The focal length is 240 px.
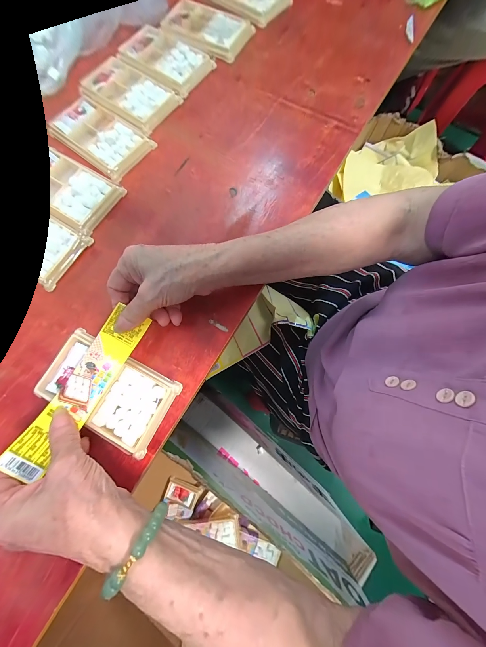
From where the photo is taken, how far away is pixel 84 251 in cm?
29.5

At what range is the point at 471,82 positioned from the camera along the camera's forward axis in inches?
27.19

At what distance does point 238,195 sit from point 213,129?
11.3 centimetres

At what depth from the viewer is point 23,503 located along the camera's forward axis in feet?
0.545

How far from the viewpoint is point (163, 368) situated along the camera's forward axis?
0.259 metres

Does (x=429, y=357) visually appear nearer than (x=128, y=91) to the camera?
Yes

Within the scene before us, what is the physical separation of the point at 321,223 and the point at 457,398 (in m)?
0.185

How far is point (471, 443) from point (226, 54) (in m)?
0.546

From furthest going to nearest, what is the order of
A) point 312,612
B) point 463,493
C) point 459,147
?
point 459,147, point 312,612, point 463,493

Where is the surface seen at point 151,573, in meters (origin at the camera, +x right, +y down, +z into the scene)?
(-0.062, 0.170, 0.162)

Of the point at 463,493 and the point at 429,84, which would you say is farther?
the point at 429,84

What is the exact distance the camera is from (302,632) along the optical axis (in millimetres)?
175

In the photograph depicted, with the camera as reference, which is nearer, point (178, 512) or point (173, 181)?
point (173, 181)

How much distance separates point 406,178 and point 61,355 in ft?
3.686

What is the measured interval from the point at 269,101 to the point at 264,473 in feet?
2.329

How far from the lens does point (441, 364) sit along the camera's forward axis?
205 mm

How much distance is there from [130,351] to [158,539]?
0.514ft

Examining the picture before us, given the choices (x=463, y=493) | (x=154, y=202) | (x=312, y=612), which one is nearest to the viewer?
(x=463, y=493)

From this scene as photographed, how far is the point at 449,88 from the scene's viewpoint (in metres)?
0.774

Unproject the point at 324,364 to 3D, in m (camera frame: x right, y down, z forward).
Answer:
(0.106, 0.054, 0.312)

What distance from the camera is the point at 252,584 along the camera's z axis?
0.189 metres

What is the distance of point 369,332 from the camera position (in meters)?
0.264

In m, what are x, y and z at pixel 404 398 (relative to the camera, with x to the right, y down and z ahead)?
(0.145, 0.067, 0.214)
